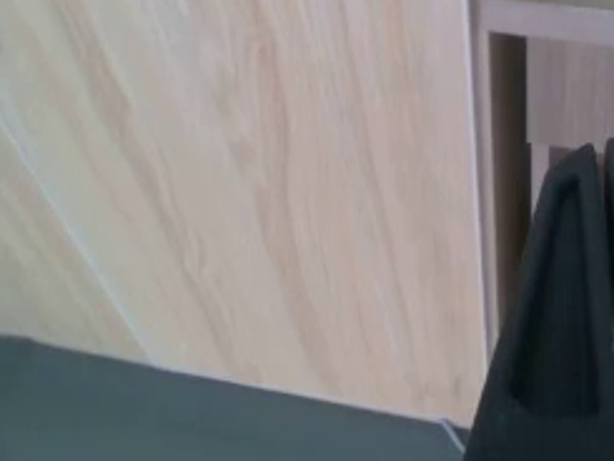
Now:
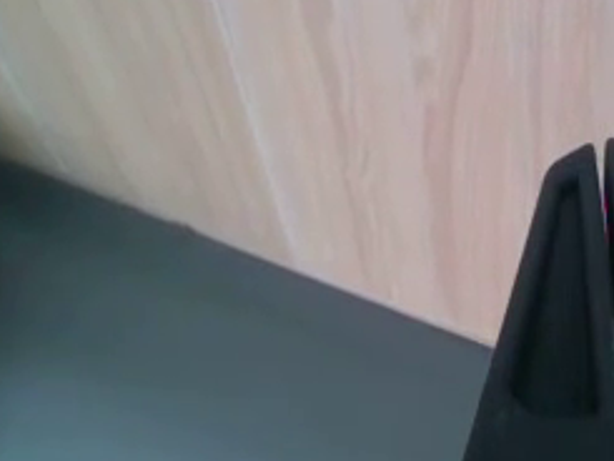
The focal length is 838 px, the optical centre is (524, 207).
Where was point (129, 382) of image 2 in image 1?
out of view
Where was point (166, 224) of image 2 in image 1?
[0, 338]
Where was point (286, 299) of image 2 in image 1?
[150, 399]
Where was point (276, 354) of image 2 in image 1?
out of view
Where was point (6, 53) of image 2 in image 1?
out of view
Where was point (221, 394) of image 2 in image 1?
out of view
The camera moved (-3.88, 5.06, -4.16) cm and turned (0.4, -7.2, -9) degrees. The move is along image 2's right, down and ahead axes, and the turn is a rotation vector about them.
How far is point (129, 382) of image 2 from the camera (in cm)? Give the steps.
Match in image 1: out of view, so can't triangulate
Depth ≈ 97.5 cm
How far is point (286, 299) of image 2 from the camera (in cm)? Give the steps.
Match in image 1: (150, 399)
Lens distortion: small
Without the rotation = (150, 399) rotated by (-0.4, 7.2, 9) degrees = (245, 346)
Parallax in y = 346 - 299 = 47 px
Pixels from centre = 346 - 207 = 139 px
Depth = (focal length · move down - pixels from centre · move ahead) / parallax = (838 · 5.06 - 139 · (-4.16)) / 47 = (4240.28 - (-578.24)) / 47 = 4818.52 / 47 = 102.5 cm
